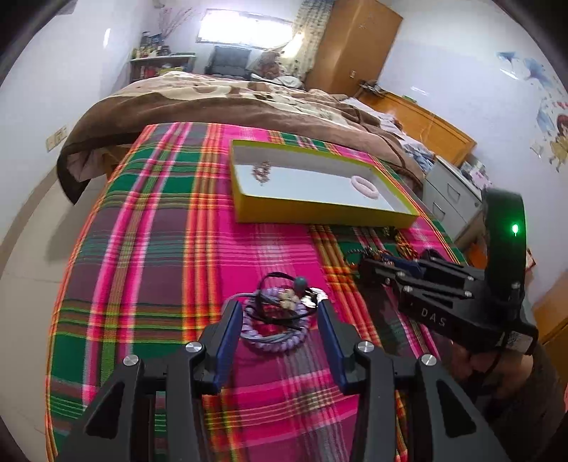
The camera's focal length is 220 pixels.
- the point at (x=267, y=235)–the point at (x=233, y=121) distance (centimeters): 62.8
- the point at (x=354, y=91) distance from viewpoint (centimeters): 184.7
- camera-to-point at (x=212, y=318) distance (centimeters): 14.7
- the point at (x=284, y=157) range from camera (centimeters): 32.8
